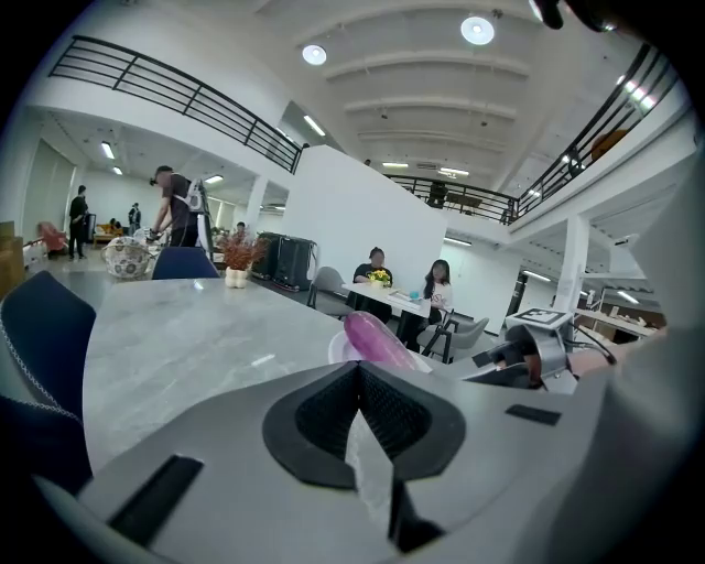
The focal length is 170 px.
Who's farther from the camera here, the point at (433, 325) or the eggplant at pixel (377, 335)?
the point at (433, 325)
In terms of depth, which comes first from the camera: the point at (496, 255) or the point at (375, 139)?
the point at (496, 255)
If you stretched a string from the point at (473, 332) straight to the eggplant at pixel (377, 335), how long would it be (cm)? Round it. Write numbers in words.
one hundred twenty-nine centimetres
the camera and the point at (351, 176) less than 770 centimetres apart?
yes
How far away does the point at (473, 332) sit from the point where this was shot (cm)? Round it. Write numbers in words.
one hundred nine centimetres
